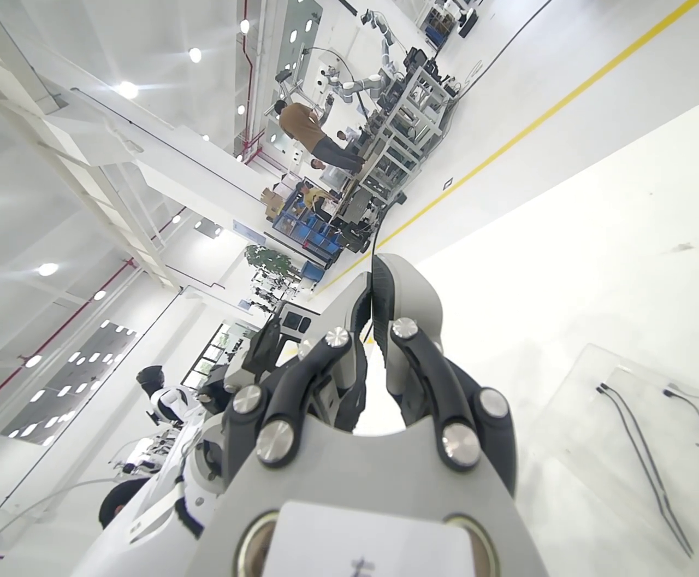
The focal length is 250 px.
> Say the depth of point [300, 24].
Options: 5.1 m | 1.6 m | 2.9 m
5.1 m
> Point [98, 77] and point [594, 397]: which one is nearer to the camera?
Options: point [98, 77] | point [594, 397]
point [594, 397]
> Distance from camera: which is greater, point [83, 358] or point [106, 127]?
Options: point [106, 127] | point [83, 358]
point [83, 358]
